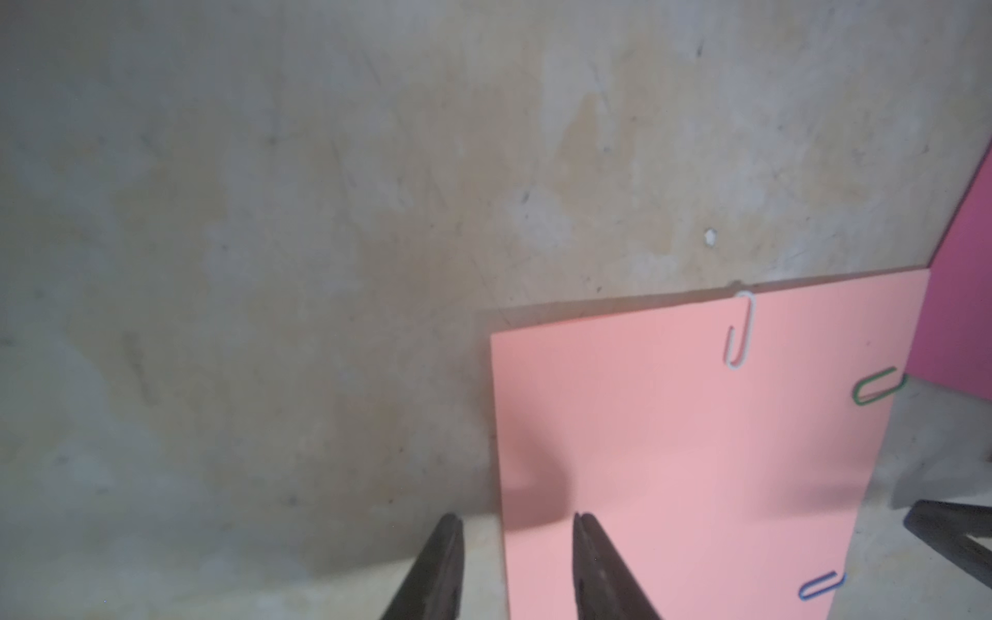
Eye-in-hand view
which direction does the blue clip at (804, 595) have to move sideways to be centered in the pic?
left
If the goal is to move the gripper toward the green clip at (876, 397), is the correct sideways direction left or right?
right
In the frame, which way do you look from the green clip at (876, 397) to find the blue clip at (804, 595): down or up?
down
